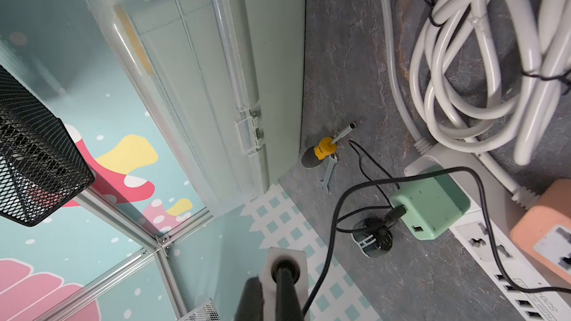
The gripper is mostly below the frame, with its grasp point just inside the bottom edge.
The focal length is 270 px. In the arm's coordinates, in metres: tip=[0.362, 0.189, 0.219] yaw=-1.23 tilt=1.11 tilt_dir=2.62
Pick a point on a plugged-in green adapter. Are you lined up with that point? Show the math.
Plugged-in green adapter: at (435, 200)
Where the gripper would land, going straight down: (537, 89)
Offset right in the picture ≈ 0.018 m (measured in the arm's xy plane; from this camera angle, the point appears left of the landing spot)
Offset up in the picture ≈ -0.105 m
Picture right, in the arm's axes = (cos(yaw), sin(yaw)) = (cos(-1.23), sin(-1.23)) = (0.334, -0.942)
Picture up, in the arm's axes = (-sin(yaw), cos(yaw)) = (0.942, 0.334)
Move = offset right × picture right + offset up × picture up = 0.018 × (0.334, -0.942) + (-0.105) × (0.942, 0.334) = (-0.093, -0.052) m
New position = tip + move = (0.362, 0.189) + (-0.093, -0.052) = (0.269, 0.137) m
Length of the move = √((-0.093)² + (-0.052)²) = 0.107 m
Lined up (within 0.02 m)? 0.107 ≥ 0.02, so no
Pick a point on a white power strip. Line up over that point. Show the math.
White power strip: at (564, 315)
Where the gripper would land, going straight down: (537, 89)
Offset right in the picture ≈ 0.126 m
Offset up in the picture ≈ -0.123 m
Picture right, in the arm's axes = (cos(yaw), sin(yaw)) = (cos(-1.23), sin(-1.23)) = (0.334, -0.942)
Picture up, in the arm's axes = (-sin(yaw), cos(yaw)) = (0.942, 0.334)
Move = offset right × picture right + offset up × picture up = 0.126 × (0.334, -0.942) + (-0.123) × (0.942, 0.334) = (-0.074, -0.160) m
New position = tip + move = (0.362, 0.189) + (-0.074, -0.160) = (0.288, 0.029) m
Length of the move = √((-0.074)² + (-0.160)²) = 0.176 m
Already lined up (within 0.02 m)? 0.176 ≥ 0.02, so no
